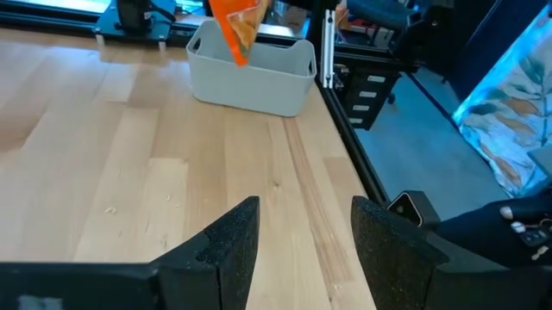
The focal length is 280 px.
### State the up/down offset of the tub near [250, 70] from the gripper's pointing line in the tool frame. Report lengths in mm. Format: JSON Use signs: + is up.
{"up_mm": 37}

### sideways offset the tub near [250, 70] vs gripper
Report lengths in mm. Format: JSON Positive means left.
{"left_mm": 52}

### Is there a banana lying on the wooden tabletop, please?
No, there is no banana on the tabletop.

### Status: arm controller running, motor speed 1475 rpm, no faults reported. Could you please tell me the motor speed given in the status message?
The motor speed given is 1475 rpm.

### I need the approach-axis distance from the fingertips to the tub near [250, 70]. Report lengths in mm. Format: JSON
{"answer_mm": 323}

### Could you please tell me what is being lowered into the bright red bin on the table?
The bin is actually light grey, and an orange packet is over it.

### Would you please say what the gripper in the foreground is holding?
Nothing; its jaws are empty.

